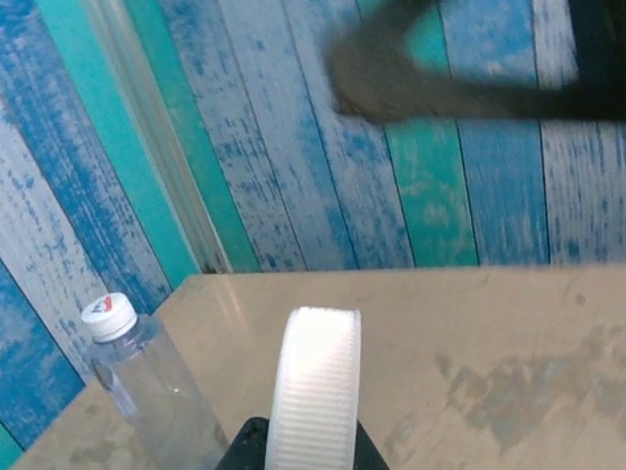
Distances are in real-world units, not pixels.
Prompt: how far is it the spot at (230, 56) to the spot at (465, 391)
Roughly is fine. Say it as you would aloud.
Response: Forty-six centimetres

Prompt: How far from the spot at (156, 148) is the spot at (3, 416)? Roughly is fine. Say it as you would aloud.
Response: Thirty-eight centimetres

Prompt: What's the depth to the spot at (240, 401)? Roughly is fine. Say it as you would aloud.
Response: Forty-nine centimetres

Prompt: Which has more distance from the camera: the spot at (465, 391) or the spot at (156, 148)?
Response: The spot at (156, 148)

Prompt: How far is the spot at (3, 416) from where the picture was taken? Roughly is fine. Say it as you would aloud.
Response: Fifty centimetres

